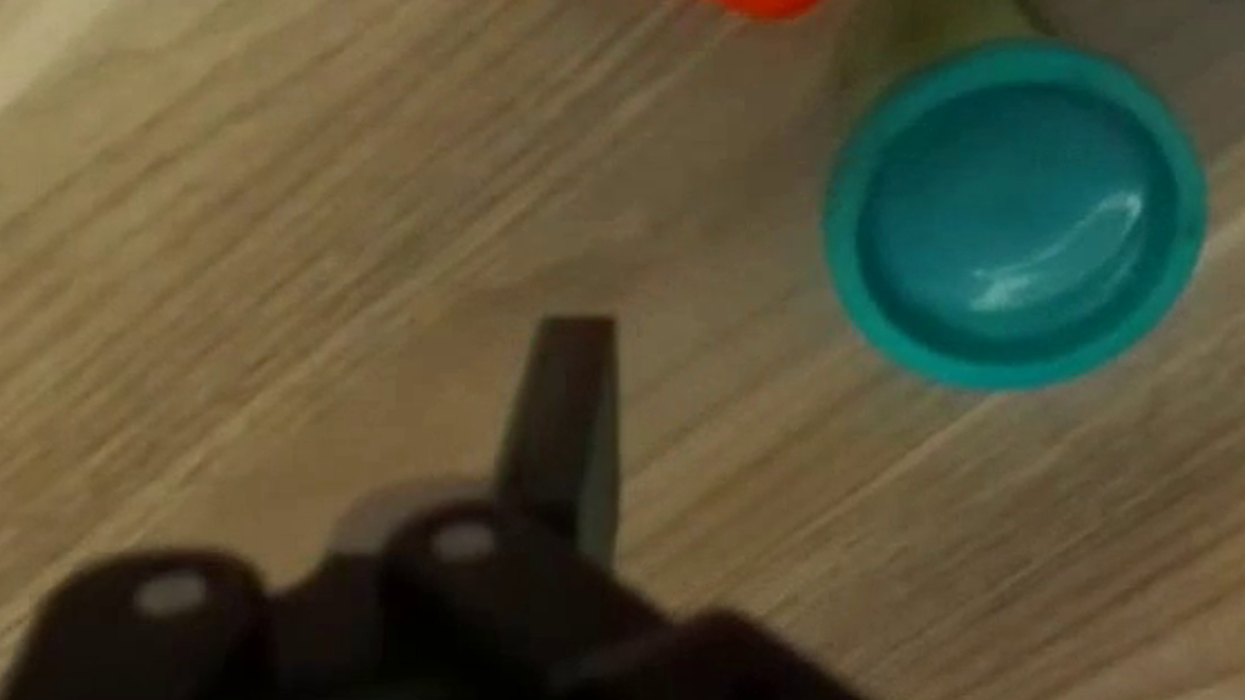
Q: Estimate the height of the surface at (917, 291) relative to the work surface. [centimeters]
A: 5.1 centimeters
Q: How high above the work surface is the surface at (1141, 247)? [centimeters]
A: 5.2 centimeters
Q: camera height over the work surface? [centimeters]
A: 24.4 centimeters
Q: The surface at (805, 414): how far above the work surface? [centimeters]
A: 0.0 centimeters
